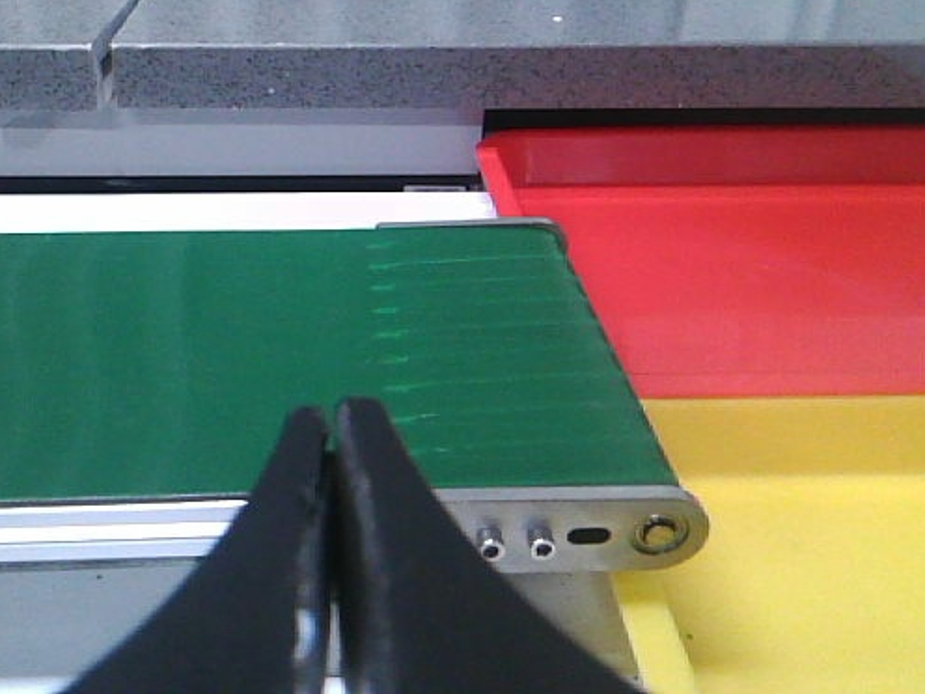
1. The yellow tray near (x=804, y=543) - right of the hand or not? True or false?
true
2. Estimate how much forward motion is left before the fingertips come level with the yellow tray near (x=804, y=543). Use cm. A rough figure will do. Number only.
17
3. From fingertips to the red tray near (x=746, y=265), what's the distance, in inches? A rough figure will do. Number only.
17
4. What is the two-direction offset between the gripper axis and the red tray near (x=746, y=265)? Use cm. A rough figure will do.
right: 21 and down: 12
